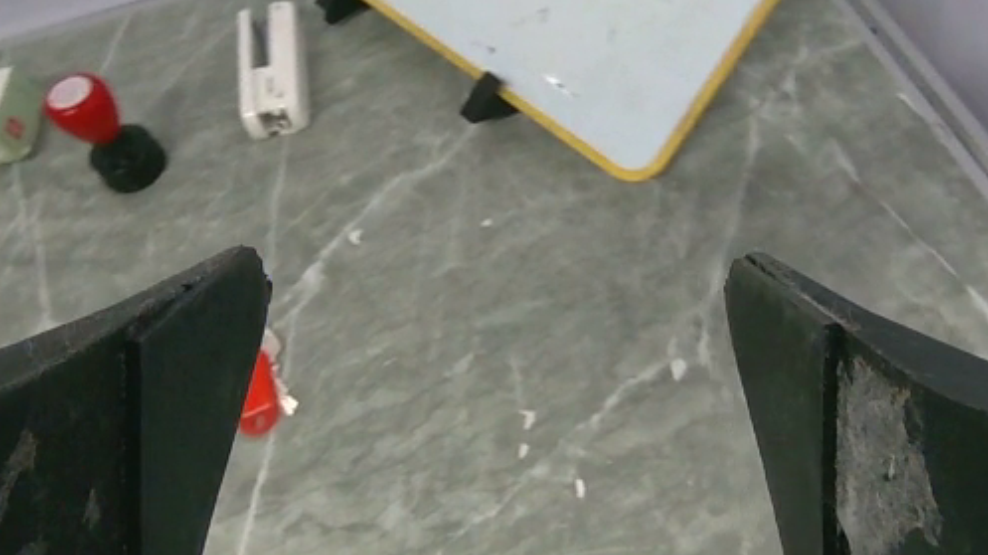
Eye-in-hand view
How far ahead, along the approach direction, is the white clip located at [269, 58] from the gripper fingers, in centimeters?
29.8 centimeters or so.
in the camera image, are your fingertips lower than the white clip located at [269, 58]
Yes.
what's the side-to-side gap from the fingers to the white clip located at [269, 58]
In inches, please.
From here, 6.5 inches left.
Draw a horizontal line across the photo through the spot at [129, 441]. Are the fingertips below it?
No.
